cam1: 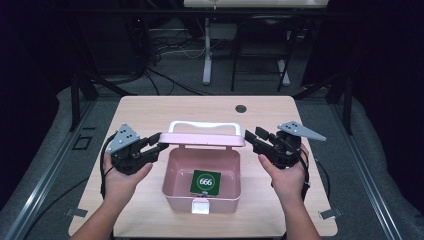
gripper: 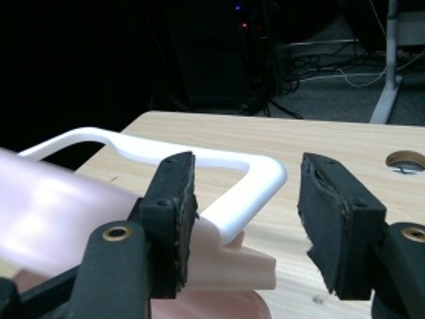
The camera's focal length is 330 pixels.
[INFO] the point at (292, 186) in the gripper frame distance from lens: 45.5cm.
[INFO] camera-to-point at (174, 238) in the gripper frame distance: 7.4cm.
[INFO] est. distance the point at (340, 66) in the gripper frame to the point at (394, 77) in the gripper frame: 47.2cm.
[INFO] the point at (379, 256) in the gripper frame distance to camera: 7.1cm.
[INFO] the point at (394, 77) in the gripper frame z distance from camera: 156.2cm.
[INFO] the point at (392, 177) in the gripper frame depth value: 41.7cm.
